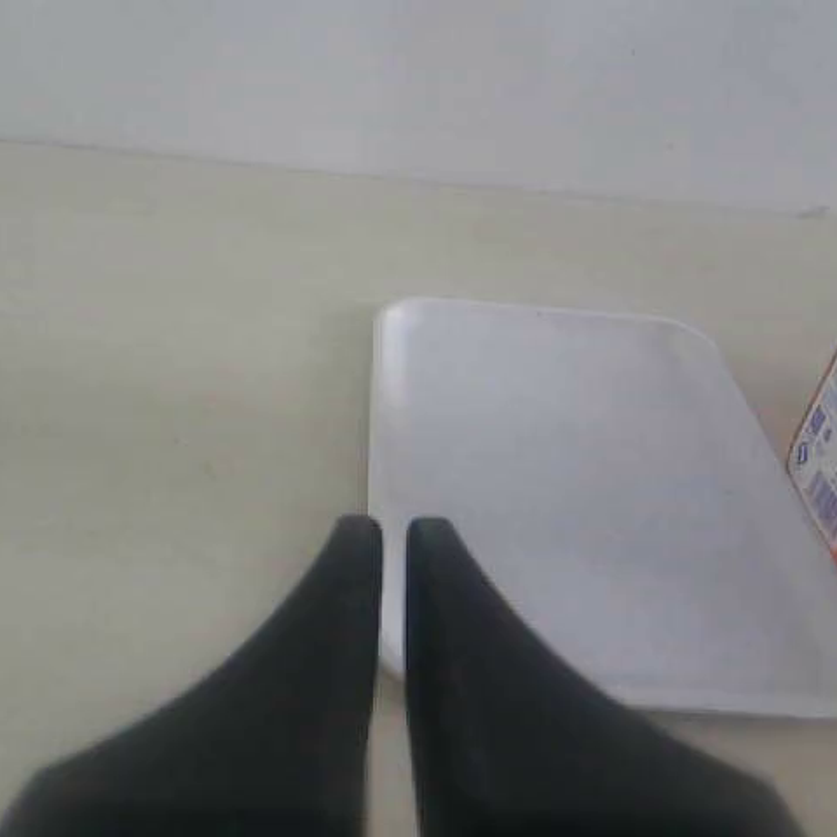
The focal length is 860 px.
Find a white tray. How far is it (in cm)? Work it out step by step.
Pixel: (592, 449)
Endpoints: (371, 489), (812, 526)
Size in pixels = √((812 − 371)² + (526 − 489)²) = 443 px
Real size ≈ 20.0 cm
Depth = focal length × real size ÷ size in pixels = 860 × 20.0 ÷ 443 = 38.8 cm
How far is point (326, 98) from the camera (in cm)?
63.8
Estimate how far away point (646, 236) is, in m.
0.641
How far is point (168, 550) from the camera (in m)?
0.348
